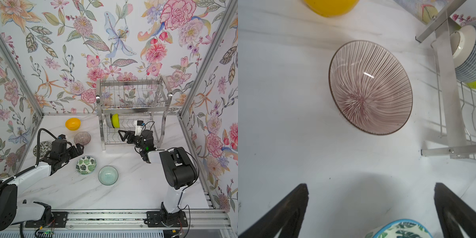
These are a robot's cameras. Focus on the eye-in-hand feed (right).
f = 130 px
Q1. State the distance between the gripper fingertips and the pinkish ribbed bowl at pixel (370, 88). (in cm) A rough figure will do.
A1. 15 centimeters.

